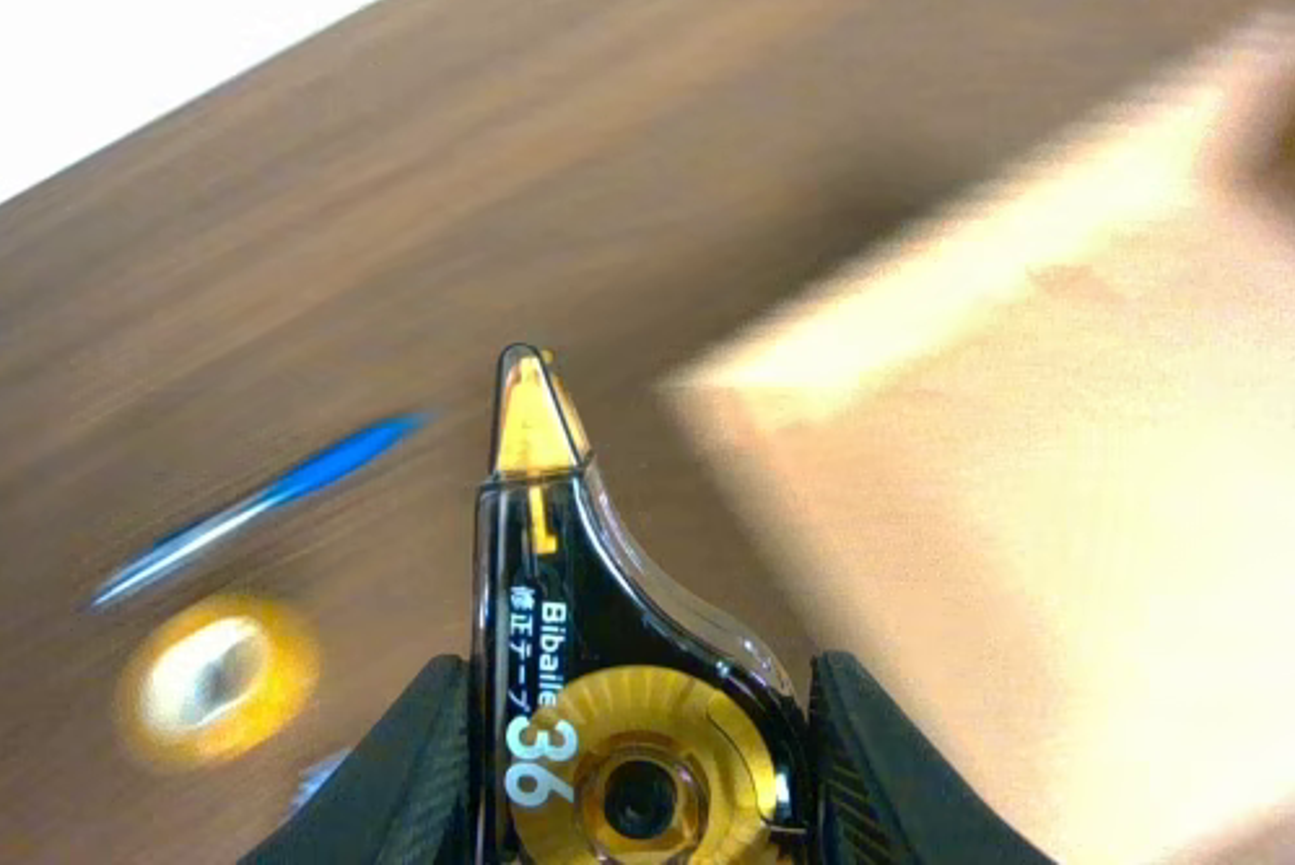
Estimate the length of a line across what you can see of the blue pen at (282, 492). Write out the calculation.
True size ~ 15.1 cm
Edge pixels: (95, 596), (420, 416)
Size in the image = sqrt((420 - 95)**2 + (596 - 416)**2) = 372 px
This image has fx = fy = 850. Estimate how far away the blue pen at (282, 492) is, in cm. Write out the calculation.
Distance from the camera = focal length * true size / size in the image = 850 * 15.1 / 372 = 34.5 cm
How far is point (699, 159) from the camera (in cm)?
36.2
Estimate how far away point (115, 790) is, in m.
0.313
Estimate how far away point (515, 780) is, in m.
0.074
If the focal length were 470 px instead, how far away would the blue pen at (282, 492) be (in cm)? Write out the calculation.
Distance from the camera = focal length * true size / size in the image = 470 * 15.1 / 372 = 19.1 cm
